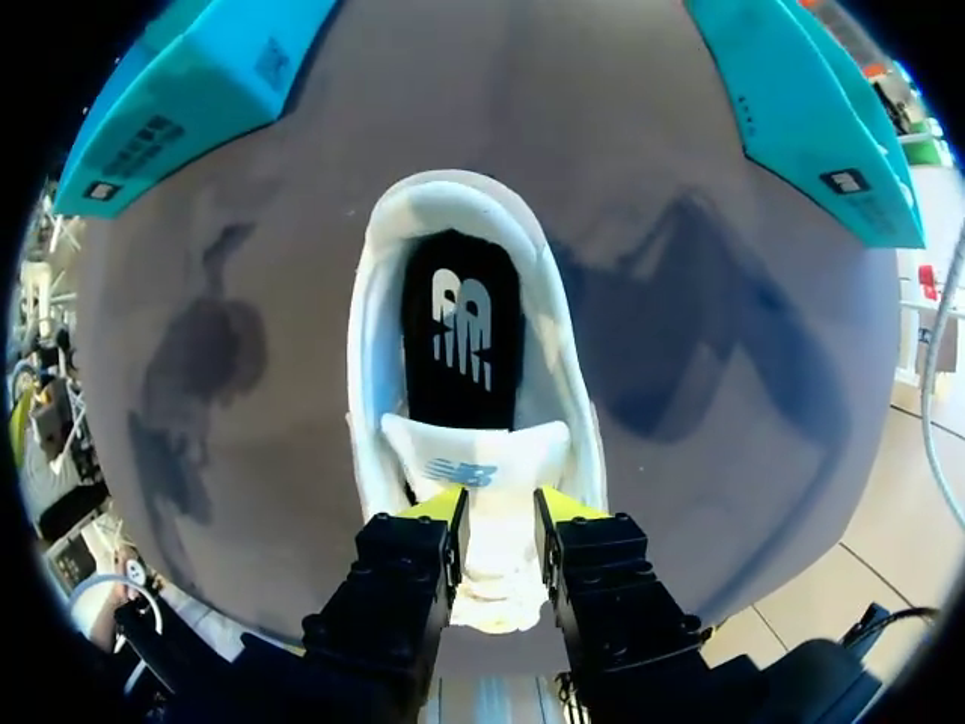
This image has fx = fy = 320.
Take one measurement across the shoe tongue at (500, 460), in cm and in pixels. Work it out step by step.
True size ≈ 5.9 cm
Edge pixels: (398, 456), (564, 464)
Size in the image = √((564 - 398)² + (464 - 456)²) = 166 px
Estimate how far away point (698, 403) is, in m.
0.219
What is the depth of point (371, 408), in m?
0.114
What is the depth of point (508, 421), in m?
0.163
